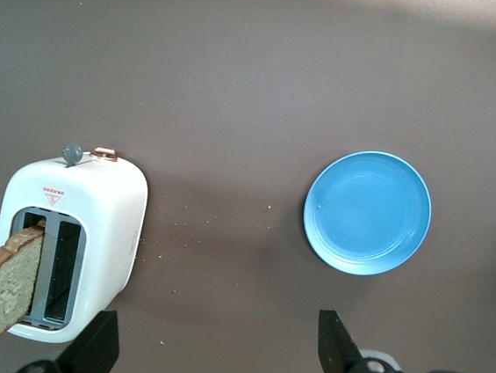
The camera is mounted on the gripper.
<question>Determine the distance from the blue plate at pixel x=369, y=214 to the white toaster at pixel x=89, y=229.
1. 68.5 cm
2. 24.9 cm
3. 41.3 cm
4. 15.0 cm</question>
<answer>3</answer>
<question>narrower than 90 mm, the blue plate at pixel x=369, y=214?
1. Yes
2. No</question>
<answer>2</answer>
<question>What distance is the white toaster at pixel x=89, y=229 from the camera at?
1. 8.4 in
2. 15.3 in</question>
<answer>2</answer>
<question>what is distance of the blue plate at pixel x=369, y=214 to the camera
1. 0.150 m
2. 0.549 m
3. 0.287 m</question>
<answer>2</answer>
